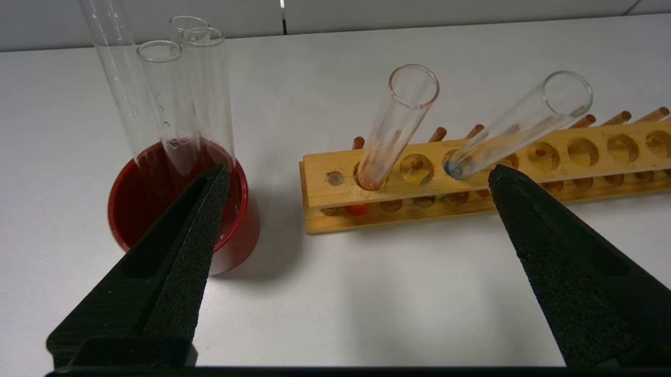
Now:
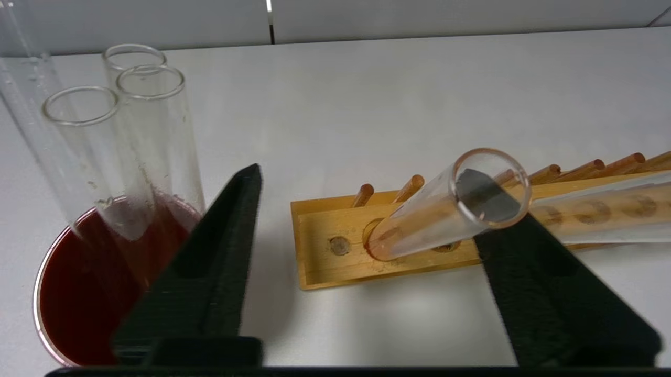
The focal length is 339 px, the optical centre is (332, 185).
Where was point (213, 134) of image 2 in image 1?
[235, 109]
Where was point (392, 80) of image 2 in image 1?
[389, 64]
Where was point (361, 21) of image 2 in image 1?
[362, 14]
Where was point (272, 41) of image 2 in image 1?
[285, 32]
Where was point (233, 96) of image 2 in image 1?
[252, 77]
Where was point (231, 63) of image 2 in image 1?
[251, 51]
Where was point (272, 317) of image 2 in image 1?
[283, 255]
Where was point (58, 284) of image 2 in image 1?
[124, 203]
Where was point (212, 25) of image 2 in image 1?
[235, 18]
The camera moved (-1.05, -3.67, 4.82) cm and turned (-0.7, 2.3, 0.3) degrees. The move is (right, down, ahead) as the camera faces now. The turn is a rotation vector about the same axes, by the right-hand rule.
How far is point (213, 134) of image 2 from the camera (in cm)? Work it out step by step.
Same point in image 1: (235, 109)
Lens distortion: small
With the camera's turn undone = (235, 109) rotated by (0.7, -2.3, -0.3) degrees = (219, 104)
Shift in y = 104 - 134 = -30 px
Pixels from centre = 104 - 185 = -81 px
Depth = (focal length × move down - pixels from centre × move ahead) / shift = (339 × (-3.67) - (-81) × 4.82) / (-30) = (-1244.13 - (-390.42)) / (-30) = -853.71 / (-30) = 28.5 cm
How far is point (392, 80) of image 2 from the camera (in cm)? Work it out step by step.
Same point in image 1: (389, 64)
Lens distortion: small
With the camera's turn undone = (389, 64) rotated by (0.7, -2.3, -0.3) degrees = (375, 60)
Shift in y = 60 - 80 = -20 px
Pixels from centre = 60 - 185 = -125 px
Depth = (focal length × move down - pixels from centre × move ahead) / shift = (339 × (-3.67) - (-125) × 4.82) / (-20) = (-1244.13 - (-602.5)) / (-20) = -641.63 / (-20) = 32.1 cm
